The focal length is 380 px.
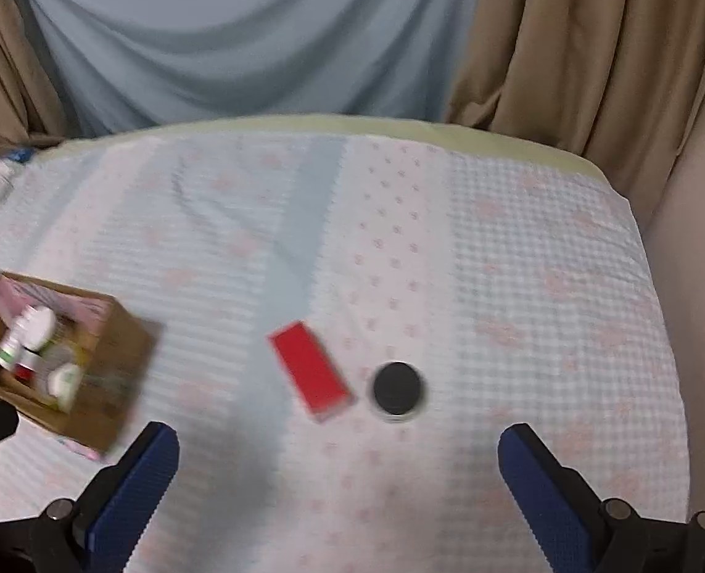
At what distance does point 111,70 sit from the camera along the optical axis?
82.1cm

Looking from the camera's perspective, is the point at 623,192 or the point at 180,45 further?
the point at 180,45

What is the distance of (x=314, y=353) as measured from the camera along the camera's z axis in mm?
380

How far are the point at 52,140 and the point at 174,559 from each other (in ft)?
4.032

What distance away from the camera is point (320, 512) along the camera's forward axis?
31.8 centimetres

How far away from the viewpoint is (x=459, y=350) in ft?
1.340

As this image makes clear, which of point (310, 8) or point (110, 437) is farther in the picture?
point (310, 8)

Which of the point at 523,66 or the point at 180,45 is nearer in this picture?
the point at 523,66

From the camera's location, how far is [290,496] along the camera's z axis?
32.8 centimetres

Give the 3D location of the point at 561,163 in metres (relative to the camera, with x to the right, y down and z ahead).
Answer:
(0.386, -0.234, 0.599)

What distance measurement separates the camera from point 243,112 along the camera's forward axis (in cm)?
94.9

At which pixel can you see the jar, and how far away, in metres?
[397,387], 0.351 metres

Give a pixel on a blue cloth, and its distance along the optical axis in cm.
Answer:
(243, 8), 70.1 cm

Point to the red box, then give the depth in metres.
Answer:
(310, 371), 0.370 metres

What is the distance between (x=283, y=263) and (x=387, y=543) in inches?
14.06

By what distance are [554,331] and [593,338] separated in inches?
2.24

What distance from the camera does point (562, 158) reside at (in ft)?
1.994

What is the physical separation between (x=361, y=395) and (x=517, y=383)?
0.173 metres

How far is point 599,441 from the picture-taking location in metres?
0.329

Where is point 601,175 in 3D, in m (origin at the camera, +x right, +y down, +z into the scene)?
(0.473, -0.220, 0.588)

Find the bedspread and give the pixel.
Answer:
[520,280]
